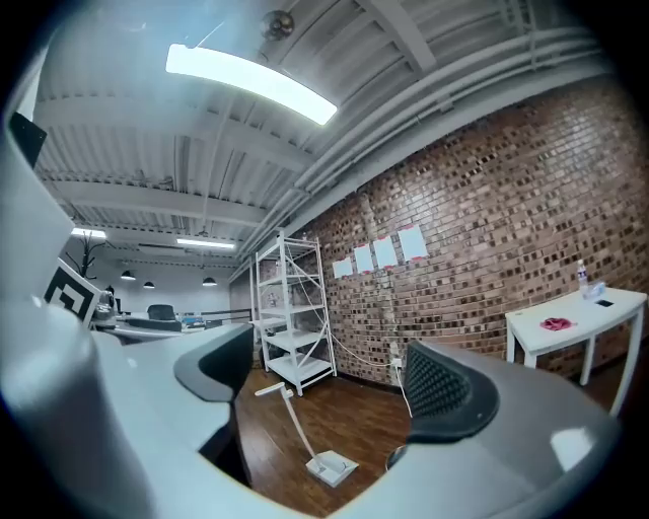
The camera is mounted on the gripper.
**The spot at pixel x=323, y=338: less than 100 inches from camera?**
yes

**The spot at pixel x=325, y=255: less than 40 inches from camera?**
no

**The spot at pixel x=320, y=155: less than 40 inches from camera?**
no

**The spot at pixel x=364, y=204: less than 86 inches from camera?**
yes

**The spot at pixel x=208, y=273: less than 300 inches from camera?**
yes

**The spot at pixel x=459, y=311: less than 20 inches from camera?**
no

